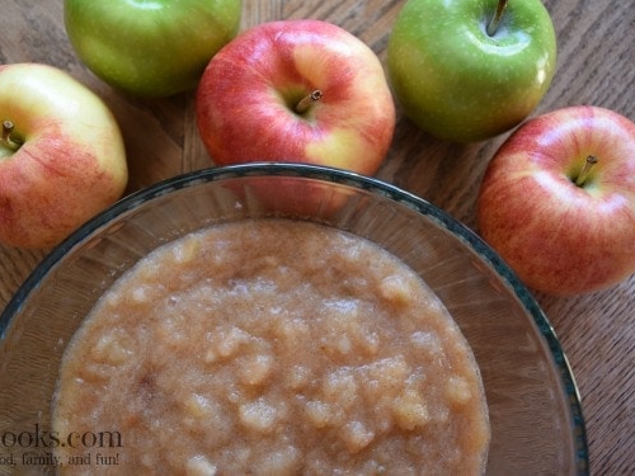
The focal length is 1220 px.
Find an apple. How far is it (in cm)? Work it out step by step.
Pixel: (297, 98)
Endpoints: (198, 90), (394, 105)
Size in the image = sqrt((394 - 198)**2 + (105 - 90)**2) = 197 px
Actual size ~ 8.1 cm
Distance = focal length * actual size / size in the image = 1220 * 8.1 / 197 = 50.2 cm
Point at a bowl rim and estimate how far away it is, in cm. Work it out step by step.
Pixel: (288, 173)
Endpoints: (40, 264), (527, 290)
Size in the image = sqrt((527 - 40)**2 + (290 - 264)**2) = 488 px
Actual size ~ 19.1 cm
Distance = focal length * actual size / size in the image = 1220 * 19.1 / 488 = 47.8 cm
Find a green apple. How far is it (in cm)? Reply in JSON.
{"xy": [471, 55], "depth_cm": 49.8}
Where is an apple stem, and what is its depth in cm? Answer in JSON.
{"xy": [498, 12], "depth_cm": 50.0}
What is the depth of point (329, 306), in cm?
48.6
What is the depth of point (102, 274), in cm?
50.7
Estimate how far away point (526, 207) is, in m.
0.501
